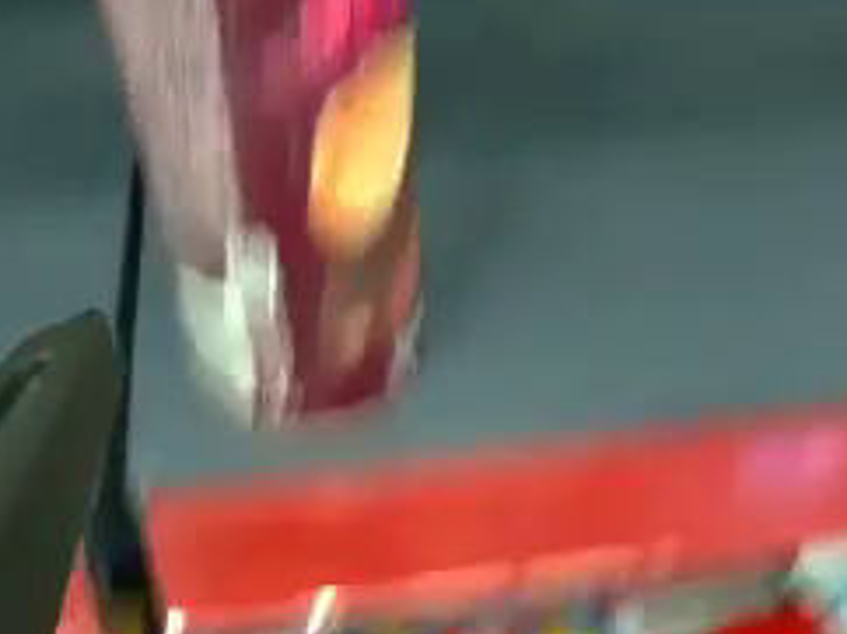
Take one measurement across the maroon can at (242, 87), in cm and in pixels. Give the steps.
True size ≈ 6.4 cm
Edges: (126, 92), (413, 81)
Size in pixels = √((413 - 126)² + (92 - 81)²) = 287 px
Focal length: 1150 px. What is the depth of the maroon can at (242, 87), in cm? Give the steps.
Distance from the camera = focal length × true size / size in pixels = 1150 × 6.4 / 287 = 25.6 cm
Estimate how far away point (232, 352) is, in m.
0.298
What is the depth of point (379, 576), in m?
0.310
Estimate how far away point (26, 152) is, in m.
0.417
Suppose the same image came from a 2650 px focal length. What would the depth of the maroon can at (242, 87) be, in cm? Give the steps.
Distance from the camera = focal length × true size / size in pixels = 2650 × 6.4 / 287 = 59.1 cm
